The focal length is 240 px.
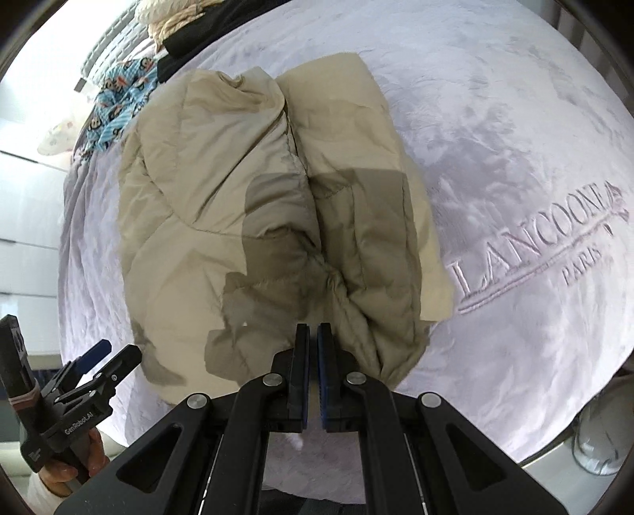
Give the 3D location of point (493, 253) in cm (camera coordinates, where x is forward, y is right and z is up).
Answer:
(13.6, 12.6, 1.2)

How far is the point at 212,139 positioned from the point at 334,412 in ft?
0.584

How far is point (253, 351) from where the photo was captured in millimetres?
134

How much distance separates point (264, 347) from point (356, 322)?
0.175ft

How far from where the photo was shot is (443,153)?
0.174m

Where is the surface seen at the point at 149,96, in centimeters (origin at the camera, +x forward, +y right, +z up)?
(43.3, -45.3, 49.1)

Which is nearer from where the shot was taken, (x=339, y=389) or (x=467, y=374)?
(x=339, y=389)

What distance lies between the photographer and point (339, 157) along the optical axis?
130 mm

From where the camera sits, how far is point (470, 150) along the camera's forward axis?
16.4 centimetres

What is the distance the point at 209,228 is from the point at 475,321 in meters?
0.185

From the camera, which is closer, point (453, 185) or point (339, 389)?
point (339, 389)

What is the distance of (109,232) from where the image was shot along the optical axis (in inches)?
14.31

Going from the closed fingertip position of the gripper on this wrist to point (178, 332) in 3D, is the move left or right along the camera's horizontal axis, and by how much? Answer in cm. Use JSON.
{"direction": "left", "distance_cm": 9.2}

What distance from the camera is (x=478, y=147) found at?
0.529ft

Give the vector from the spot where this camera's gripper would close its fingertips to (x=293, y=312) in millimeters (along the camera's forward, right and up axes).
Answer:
(7, -12, 13)

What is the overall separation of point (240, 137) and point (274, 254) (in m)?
0.089

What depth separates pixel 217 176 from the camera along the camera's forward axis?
0.481 feet

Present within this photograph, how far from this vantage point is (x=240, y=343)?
0.136m

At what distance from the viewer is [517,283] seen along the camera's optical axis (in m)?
0.124

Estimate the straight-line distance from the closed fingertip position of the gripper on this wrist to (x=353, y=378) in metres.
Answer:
0.054

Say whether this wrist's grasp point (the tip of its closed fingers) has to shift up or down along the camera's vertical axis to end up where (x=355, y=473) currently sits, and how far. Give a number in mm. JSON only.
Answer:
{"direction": "down", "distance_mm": 124}

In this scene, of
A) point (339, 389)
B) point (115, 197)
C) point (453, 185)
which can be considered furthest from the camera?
point (115, 197)

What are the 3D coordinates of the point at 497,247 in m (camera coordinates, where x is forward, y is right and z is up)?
(0.135, 0.130, 0.017)

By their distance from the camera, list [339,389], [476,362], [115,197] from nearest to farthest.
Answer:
[339,389], [476,362], [115,197]

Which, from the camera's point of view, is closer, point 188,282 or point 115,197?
point 188,282

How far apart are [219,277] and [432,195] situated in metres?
0.164

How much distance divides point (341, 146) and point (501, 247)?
130mm
